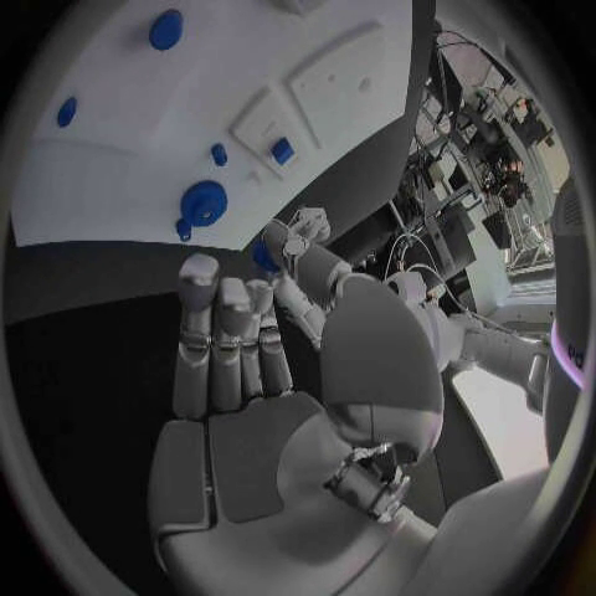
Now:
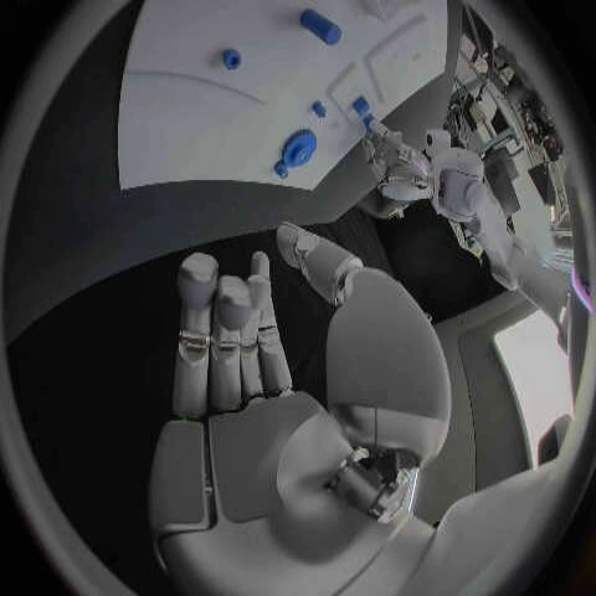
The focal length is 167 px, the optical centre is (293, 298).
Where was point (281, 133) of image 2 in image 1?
[175, 186]
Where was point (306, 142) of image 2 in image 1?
[210, 197]
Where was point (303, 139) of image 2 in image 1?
[206, 193]
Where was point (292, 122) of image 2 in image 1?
[187, 172]
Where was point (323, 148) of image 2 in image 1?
[238, 205]
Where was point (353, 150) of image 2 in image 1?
[286, 207]
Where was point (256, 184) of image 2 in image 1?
[160, 244]
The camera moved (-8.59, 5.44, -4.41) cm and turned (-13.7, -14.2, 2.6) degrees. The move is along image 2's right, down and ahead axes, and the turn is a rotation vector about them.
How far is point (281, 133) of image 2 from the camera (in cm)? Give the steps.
Same point in image 1: (175, 186)
Lens distortion: too large to triangulate
Depth by eye: about 18.9 cm
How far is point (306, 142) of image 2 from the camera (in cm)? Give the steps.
Same point in image 1: (210, 197)
Lens distortion: too large to triangulate
Depth by eye: about 21.0 cm
